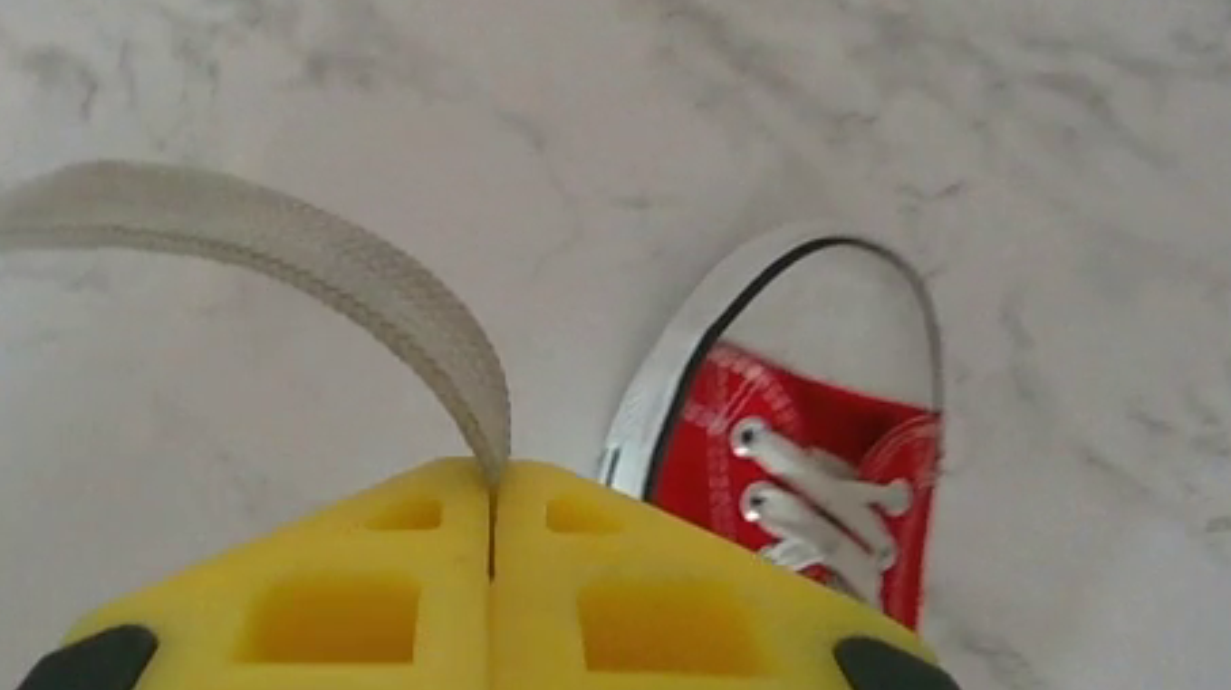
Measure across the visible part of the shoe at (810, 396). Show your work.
Physical size ≈ 8.1 cm
Edge pixels: (667, 329), (938, 456)
Size in the image = sqrt((938 - 667)^2 + (456 - 329)^2) = 299 px
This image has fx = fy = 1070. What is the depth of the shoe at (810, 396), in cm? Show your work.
Depth = focal length * physical size / size in the image = 1070 * 8.1 / 299 = 29.0 cm
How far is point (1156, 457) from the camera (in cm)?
36.7
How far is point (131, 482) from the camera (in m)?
0.263
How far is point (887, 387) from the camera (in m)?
0.287
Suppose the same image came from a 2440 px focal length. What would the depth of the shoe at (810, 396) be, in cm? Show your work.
Depth = focal length * physical size / size in the image = 2440 * 8.1 / 299 = 66.1 cm
